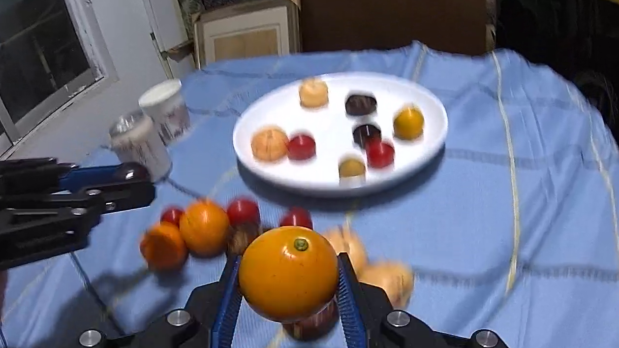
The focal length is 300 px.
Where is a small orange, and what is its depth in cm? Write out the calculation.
Position in the image: (289, 266)
Edges: (238, 274), (337, 274)
Size in pixels = 337 − 238 = 99 px
Physical size ≈ 3.5 cm
Distance = focal length × physical size ÷ size in pixels = 300 × 3.5 ÷ 99 = 10.6 cm
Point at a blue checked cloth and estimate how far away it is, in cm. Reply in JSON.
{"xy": [524, 235], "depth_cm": 19.4}
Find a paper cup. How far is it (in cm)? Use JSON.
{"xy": [163, 103], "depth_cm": 40.4}
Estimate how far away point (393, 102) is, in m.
0.39
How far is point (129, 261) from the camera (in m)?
0.28
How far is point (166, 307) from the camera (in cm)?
23.4
